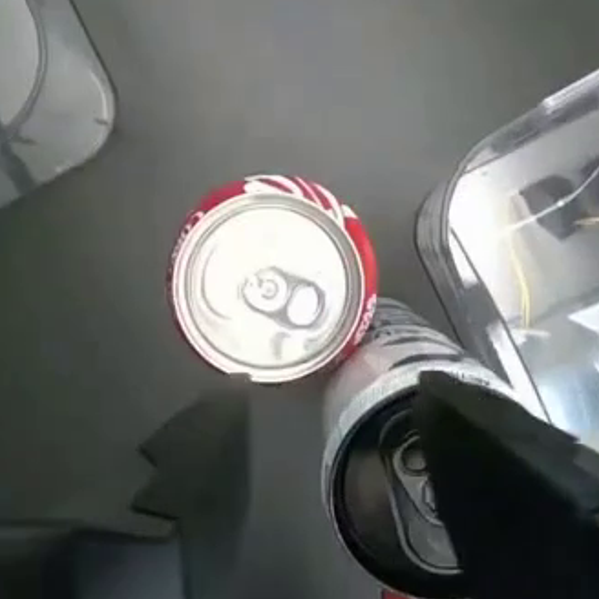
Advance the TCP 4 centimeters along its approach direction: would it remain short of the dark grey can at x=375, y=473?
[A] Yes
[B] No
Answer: B
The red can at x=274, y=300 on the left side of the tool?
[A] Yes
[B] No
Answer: A
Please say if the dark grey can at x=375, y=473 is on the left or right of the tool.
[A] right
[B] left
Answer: A
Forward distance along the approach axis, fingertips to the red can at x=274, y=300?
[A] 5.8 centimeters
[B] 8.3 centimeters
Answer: A
